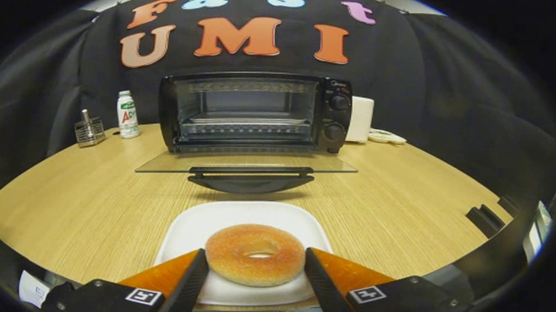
Input: is the metal holder @ column 88, row 130 more distant from the lens than the white plate @ column 225, row 214
(yes/no)
Output: Yes
Input: What's the camera depth reading for the toaster oven @ column 256, row 112, in inches? Reply in plain English.
Output: It's 22.5 inches away.
Input: Can you see whether point column 393, row 94 or point column 380, row 184 is farther from the camera? Reply in plain English.
Output: It's point column 393, row 94.
Input: Work out how far the toaster oven @ column 256, row 112 is from the white plate @ column 225, row 214. Give it in inches. Reply in plain English.
Output: ~16.7 inches
Input: Is the small bottle @ column 128, row 113 further away from the camera than point column 135, row 63? (yes/no)
Output: No
Input: is point column 135, row 282 behind the bench @ column 97, row 192 depth-wise
(yes/no)
Output: No
Input: I want to know how far point column 408, row 79 is from the camera. Give it in inches. Reply in plain English.
Output: The camera is 36.0 inches from point column 408, row 79.
Input: What's the z-distance of point column 366, row 107 from the camera, in inches? Reply in plain English.
Output: The camera is 19.9 inches from point column 366, row 107.
